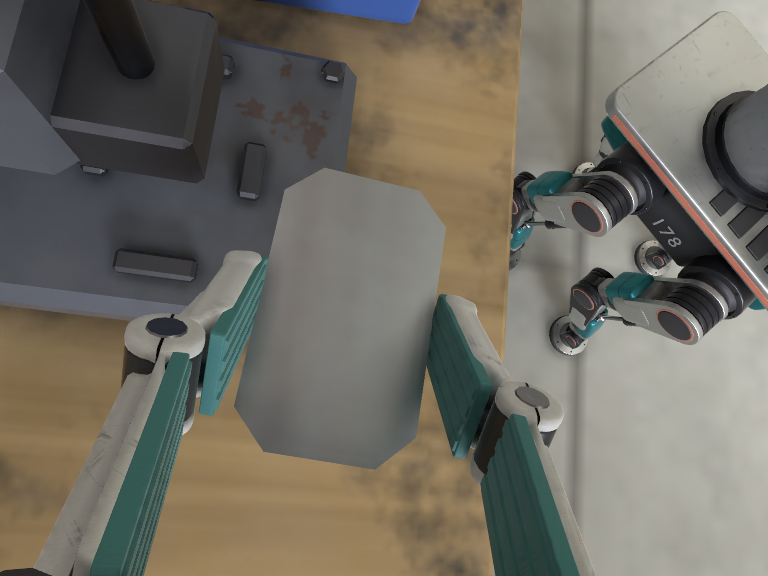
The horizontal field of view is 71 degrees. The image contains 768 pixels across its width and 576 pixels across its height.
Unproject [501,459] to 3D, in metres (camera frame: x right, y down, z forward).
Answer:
(0.027, 0.039, 0.123)

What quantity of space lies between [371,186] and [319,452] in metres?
0.095

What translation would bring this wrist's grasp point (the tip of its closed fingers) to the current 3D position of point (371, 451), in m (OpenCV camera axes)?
(0.008, 0.040, 0.003)

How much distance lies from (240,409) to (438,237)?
0.091 meters

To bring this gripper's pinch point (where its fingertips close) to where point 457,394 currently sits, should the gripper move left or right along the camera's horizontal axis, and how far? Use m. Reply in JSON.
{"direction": "right", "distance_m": 0.032}

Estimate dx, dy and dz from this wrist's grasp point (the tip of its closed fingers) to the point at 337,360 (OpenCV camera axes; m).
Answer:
(-0.004, 0.011, 0.008)

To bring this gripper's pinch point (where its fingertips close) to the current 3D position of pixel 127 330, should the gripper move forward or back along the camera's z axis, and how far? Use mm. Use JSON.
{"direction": "back", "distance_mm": 55}

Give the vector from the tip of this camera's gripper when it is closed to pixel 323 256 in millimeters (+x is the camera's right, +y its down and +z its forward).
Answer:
(-9, -24, 15)

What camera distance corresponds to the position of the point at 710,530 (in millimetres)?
1289

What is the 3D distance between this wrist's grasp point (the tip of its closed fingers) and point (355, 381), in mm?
19

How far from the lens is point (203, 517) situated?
295 millimetres

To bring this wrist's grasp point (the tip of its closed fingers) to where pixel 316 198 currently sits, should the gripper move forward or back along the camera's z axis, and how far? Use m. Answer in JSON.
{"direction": "forward", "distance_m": 0.020}

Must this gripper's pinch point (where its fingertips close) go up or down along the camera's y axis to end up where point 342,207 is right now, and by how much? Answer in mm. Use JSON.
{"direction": "up", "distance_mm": 42}

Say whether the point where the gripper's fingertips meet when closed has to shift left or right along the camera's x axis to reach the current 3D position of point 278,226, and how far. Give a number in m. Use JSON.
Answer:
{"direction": "left", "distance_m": 0.025}

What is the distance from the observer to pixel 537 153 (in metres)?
1.399

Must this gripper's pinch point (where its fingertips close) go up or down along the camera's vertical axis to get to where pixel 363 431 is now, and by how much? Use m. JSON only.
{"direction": "down", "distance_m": 0.034}

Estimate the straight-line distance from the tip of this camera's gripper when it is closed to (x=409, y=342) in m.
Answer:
0.025

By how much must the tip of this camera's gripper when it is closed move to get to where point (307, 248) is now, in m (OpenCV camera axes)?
(-0.015, -0.027, 0.015)

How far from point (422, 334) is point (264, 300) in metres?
0.055

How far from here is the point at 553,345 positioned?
1292 millimetres
